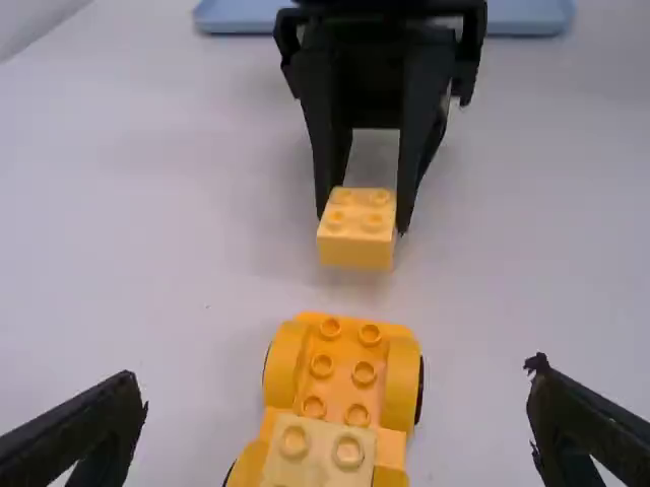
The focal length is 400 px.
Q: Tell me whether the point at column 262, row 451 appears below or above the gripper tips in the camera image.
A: below
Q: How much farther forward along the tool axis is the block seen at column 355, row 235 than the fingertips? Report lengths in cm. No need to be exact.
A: about 8cm
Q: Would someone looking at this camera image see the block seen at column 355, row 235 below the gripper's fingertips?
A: no
